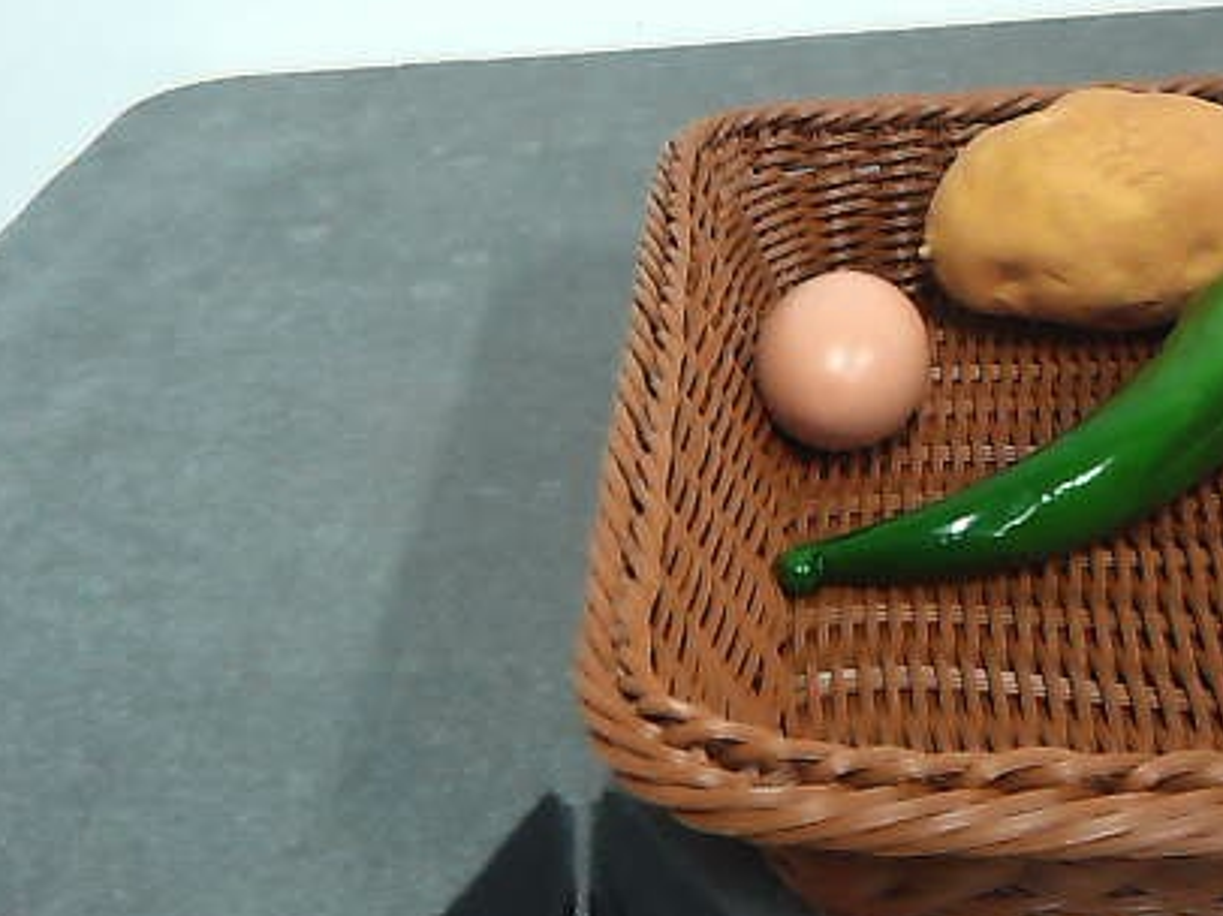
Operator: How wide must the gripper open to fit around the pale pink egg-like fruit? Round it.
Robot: 4cm
